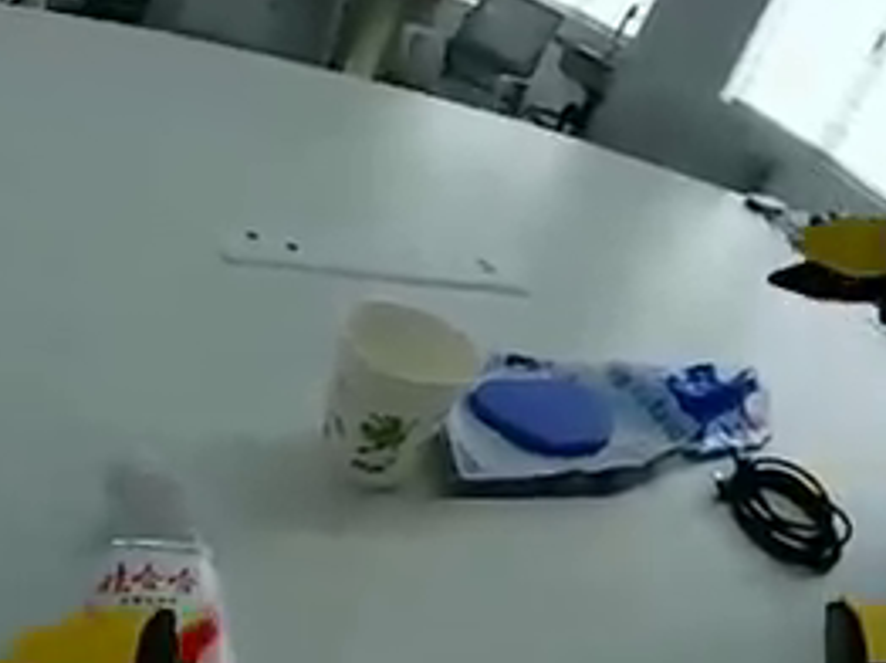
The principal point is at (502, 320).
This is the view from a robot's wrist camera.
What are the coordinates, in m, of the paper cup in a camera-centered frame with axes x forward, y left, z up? (0.331, 0.063, -0.043)
